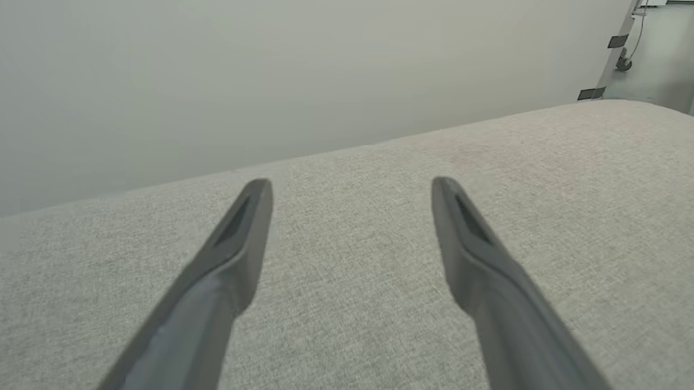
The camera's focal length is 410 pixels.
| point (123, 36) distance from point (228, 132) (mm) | 146 |
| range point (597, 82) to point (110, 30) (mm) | 737 |
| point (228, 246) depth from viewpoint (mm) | 80 |
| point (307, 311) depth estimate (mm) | 187 |
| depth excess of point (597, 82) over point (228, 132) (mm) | 231 |
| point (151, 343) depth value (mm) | 62 |
